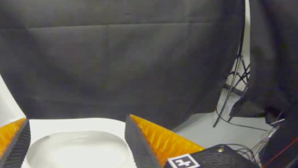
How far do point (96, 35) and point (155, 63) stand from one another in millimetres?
280

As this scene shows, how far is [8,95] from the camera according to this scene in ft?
1.565

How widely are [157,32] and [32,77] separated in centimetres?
58.9

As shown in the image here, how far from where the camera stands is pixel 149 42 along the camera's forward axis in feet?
2.410

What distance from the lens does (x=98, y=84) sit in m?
0.770

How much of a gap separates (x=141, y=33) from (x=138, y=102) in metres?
0.364

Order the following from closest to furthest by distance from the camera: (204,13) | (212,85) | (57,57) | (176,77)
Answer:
(57,57), (204,13), (176,77), (212,85)

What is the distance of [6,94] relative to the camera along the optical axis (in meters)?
0.470

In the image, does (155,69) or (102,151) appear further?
(155,69)

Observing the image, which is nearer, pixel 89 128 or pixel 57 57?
pixel 89 128

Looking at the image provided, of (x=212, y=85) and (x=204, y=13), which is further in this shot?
(x=212, y=85)

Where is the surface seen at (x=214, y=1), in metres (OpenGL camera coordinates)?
(0.336, 0.395, -0.739)

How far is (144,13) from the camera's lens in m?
0.679

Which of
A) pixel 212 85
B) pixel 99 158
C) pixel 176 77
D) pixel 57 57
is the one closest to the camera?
pixel 99 158

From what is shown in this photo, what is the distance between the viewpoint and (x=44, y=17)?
1.898ft

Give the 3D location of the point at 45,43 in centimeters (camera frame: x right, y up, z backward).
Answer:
(-40.4, 17.9, -63.1)

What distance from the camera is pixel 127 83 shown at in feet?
2.616

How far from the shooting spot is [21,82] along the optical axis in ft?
2.278

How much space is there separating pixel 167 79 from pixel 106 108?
1.053ft

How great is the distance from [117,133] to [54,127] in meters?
0.194

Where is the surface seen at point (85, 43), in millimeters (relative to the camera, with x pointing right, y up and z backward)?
(-245, 182, -670)

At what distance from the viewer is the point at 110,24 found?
66.3cm

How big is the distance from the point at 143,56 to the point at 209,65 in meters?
0.368
